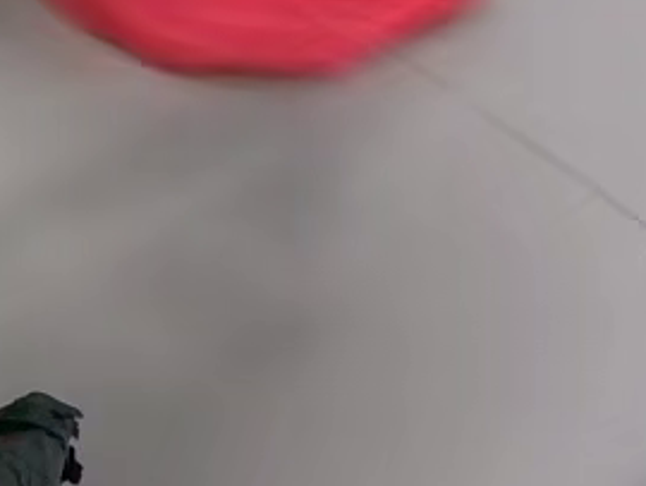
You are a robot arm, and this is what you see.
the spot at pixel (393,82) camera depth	41.8 cm
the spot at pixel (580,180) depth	39.4 cm
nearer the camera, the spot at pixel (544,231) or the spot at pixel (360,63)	The spot at pixel (544,231)
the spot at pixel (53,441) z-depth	9.3 cm
